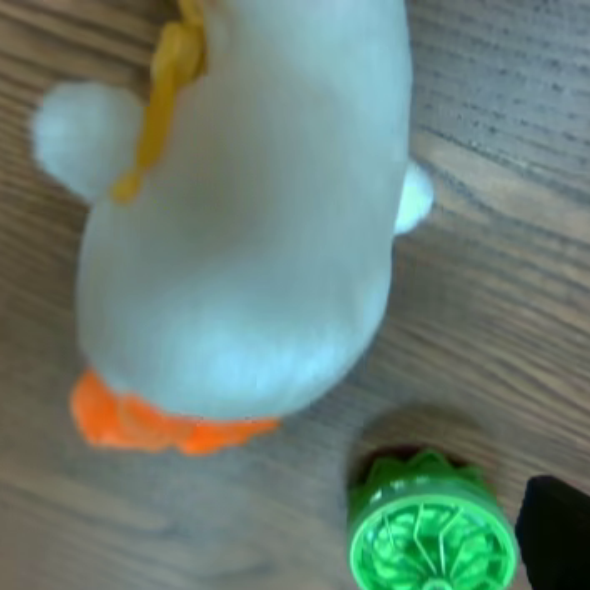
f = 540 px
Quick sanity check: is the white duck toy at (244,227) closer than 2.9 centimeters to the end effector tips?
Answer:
no
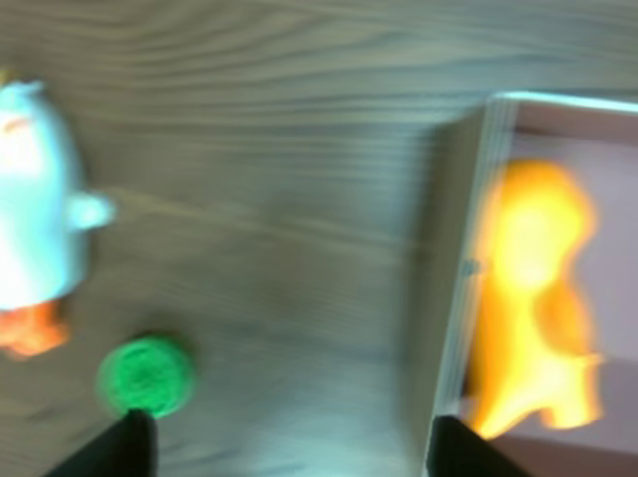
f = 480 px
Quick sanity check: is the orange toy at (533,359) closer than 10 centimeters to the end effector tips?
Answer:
no
